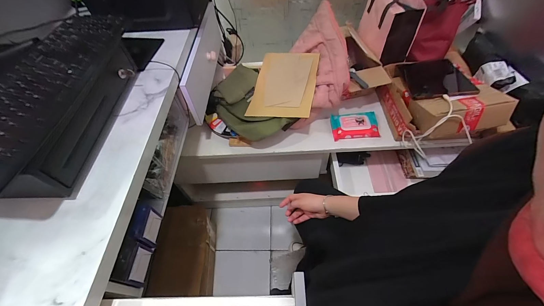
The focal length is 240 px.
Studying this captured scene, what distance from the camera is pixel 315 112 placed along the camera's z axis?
2.511 ft

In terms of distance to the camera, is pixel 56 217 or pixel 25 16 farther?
pixel 25 16

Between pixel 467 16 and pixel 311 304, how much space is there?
1.048 meters

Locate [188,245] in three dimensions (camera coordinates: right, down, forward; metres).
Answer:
(-0.298, 0.329, 0.866)

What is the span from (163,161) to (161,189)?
0.235ft

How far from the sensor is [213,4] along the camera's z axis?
880 mm

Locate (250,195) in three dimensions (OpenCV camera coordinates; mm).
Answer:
(-102, 205, 1156)

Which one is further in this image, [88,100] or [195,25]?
[195,25]

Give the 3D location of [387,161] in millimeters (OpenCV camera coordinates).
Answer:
(431, 31, 905)

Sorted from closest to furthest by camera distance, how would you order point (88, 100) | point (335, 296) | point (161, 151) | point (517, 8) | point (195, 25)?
point (335, 296) → point (88, 100) → point (161, 151) → point (195, 25) → point (517, 8)

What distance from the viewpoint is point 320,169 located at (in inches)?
36.16

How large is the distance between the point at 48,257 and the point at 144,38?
60.2 cm

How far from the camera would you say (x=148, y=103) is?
1.727 ft

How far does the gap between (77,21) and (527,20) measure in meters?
1.301

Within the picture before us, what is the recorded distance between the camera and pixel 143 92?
54.9 centimetres

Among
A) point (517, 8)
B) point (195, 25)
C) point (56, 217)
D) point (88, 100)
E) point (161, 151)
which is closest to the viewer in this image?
point (56, 217)

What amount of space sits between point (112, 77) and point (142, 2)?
0.312m

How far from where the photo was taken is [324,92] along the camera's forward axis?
74.1 centimetres

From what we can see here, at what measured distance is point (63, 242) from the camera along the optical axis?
0.358 meters

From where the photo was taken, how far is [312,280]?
30.8 cm

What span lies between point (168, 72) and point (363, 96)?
628 millimetres

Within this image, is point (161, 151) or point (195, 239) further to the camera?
point (195, 239)

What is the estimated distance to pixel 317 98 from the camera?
2.443 ft
